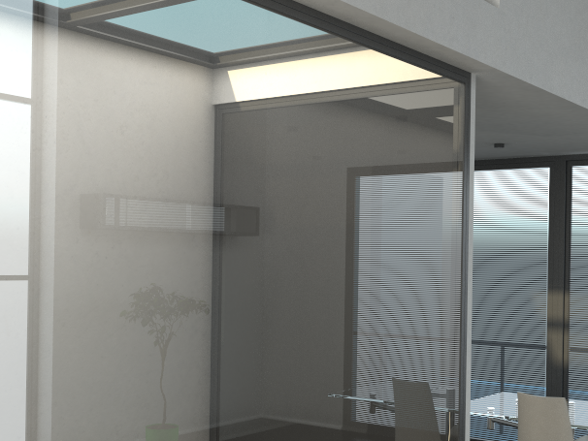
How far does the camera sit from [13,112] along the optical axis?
232 cm

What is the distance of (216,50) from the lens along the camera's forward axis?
2913 mm

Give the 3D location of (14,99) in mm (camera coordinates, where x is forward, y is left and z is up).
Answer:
(2329, 725, 314)

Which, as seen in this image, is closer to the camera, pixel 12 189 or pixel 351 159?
pixel 12 189

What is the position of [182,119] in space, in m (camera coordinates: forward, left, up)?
(2.79, 0.35, 0.32)

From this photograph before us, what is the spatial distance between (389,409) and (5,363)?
1883mm

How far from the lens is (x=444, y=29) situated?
3.80 m

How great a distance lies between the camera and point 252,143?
304 centimetres

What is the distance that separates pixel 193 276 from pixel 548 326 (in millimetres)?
5318

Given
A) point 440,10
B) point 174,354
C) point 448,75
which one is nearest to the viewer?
point 174,354

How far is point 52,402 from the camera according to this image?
2395 mm

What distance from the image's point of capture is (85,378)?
97.6 inches

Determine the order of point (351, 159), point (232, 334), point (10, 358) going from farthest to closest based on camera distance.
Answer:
point (351, 159), point (232, 334), point (10, 358)

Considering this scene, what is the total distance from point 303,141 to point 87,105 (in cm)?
97

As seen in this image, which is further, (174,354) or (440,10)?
(440,10)

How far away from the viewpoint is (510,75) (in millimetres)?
4329

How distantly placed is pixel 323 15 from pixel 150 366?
5.01 feet

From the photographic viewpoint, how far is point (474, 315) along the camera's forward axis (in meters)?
7.88

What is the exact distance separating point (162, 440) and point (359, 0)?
176 cm

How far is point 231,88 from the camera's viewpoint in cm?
296

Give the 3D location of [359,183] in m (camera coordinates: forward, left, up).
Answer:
(3.55, -0.27, 0.15)

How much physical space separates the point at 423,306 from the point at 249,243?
1.22 metres

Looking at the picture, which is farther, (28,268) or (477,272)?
(477,272)
